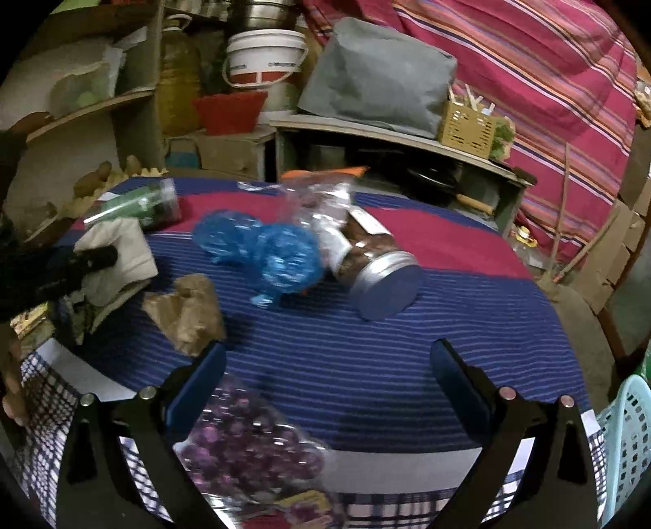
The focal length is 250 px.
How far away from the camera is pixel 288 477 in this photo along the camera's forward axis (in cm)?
9.0

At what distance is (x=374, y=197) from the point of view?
0.327 m

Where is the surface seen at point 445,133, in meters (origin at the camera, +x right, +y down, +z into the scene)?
(0.323, -0.362, 0.553)

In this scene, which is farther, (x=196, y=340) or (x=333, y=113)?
(x=333, y=113)

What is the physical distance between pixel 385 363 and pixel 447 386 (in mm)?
71

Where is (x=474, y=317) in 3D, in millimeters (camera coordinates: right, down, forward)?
(127, 43, 186)

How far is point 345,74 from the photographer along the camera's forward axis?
58.5cm

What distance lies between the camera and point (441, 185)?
62.7 centimetres

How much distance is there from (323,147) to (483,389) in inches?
29.87

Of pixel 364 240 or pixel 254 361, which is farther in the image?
pixel 364 240

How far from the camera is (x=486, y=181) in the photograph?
61.9 cm

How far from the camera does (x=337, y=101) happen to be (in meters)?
0.677

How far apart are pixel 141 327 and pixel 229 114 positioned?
635 millimetres

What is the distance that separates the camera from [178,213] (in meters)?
0.267

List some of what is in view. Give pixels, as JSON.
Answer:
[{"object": "pale blue basket", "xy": [627, 440]}]

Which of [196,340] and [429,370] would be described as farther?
[429,370]

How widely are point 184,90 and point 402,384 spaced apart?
96.5cm

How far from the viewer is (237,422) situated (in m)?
0.110
